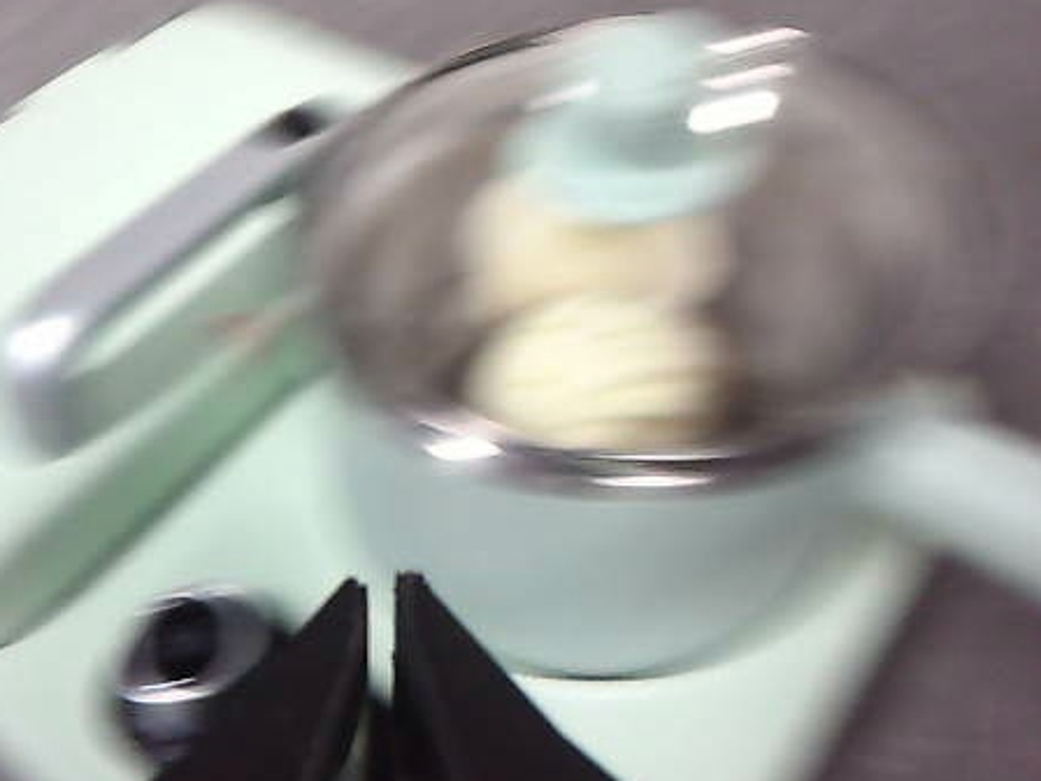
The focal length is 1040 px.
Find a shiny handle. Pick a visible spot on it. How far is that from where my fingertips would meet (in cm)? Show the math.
Where the fingertips would meet: pixel (384, 613), depth ≈ 12.3 cm
Shiny handle: pixel (45, 335), depth ≈ 27.4 cm
Ahead = object depth − fingertip depth = 27.4 − 12.3 = 15.1 cm
Right of the fingertips ≈ -8.7 cm
Down from the fingertips ≈ -3.6 cm
Total distance = √(ahead² + right² + down²) = √(15.1² + (-8.7)² + (-3.6)²) = 17.8 cm
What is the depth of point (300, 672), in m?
0.097
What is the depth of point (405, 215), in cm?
30.0
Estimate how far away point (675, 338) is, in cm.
26.0
